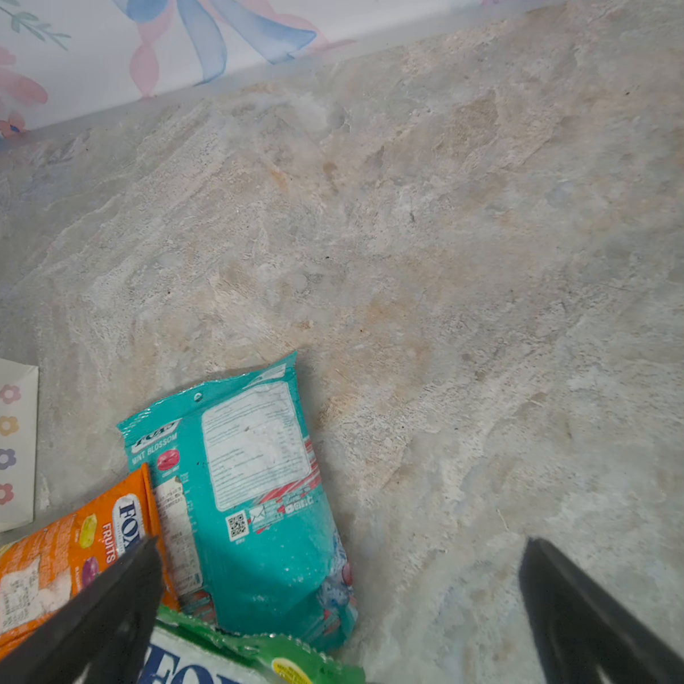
Q: Operator check: the orange pouch at pixel [20, 582] left or right of TCP?
A: left
Q: Give the lateral move that would center the gripper on the teal pouch at pixel [260, 566].
A: left 1.9 inches
Q: Compute the depth of the orange pouch at pixel [20, 582] in camera coordinates.
A: 8.9 inches
Q: After a 1 inch push forward along its pointing axis, is the end effector still shy of the teal pouch at pixel [260, 566]?
A: yep
Q: How much up or down, in tool terms, separates the jaws' aim from the orange pouch at pixel [20, 582]?
A: down 5.2 inches
Q: camera image wise should i go up or down to be aiming at the teal pouch at pixel [260, 566]
A: down
